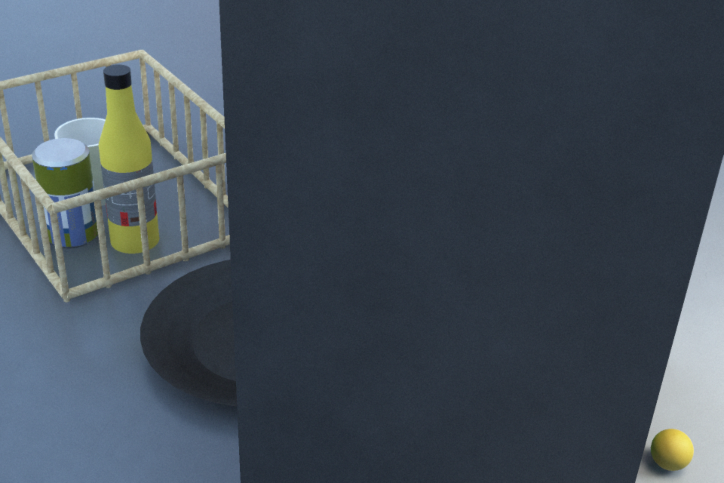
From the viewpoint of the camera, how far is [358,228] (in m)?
0.616

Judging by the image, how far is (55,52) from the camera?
1730 mm

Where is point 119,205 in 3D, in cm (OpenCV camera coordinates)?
(-28.9, -4.3, 121.9)

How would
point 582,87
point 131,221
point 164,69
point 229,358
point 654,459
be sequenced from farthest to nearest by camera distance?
point 164,69 → point 131,221 → point 229,358 → point 654,459 → point 582,87

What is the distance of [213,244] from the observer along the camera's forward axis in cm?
126.0

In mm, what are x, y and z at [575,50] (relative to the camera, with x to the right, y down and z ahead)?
(106, -95, 508)

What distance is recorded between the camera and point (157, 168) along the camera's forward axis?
4.683 ft

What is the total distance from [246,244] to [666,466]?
529 mm

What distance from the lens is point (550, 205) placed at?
55.9cm

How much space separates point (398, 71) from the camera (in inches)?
21.67

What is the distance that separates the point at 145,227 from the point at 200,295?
102 mm

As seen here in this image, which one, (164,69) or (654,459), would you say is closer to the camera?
(654,459)

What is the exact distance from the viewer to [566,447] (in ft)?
2.120

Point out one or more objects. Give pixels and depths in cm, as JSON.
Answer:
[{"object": "can", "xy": [66, 181], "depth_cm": 120.6}]

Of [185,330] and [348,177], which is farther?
[185,330]

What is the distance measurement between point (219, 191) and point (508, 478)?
647mm

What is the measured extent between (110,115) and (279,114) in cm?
62.8

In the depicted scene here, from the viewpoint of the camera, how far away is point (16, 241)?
4.165ft
